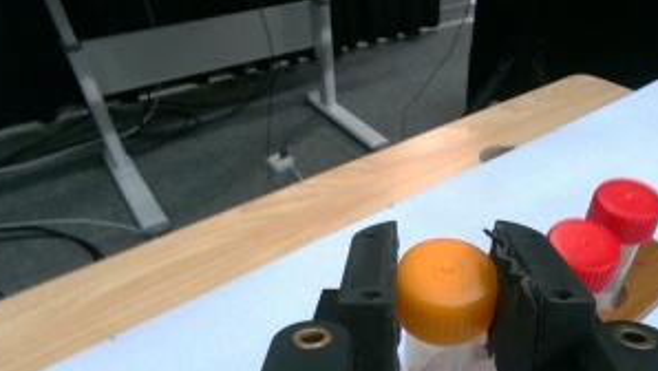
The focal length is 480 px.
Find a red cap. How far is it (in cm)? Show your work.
Pixel: (625, 208)
Opposite edges: (594, 194), (657, 226)
Apparent size = √((657 − 594)² + (226 − 194)²) = 71 px
Real size ≈ 2.1 cm
Depth = focal length × real size ÷ apparent size = 480 × 2.1 ÷ 71 = 14.2 cm
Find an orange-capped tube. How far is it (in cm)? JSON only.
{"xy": [447, 274], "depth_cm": 8.9}
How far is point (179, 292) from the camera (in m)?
0.319
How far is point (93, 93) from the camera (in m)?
1.308
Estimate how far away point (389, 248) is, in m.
0.095
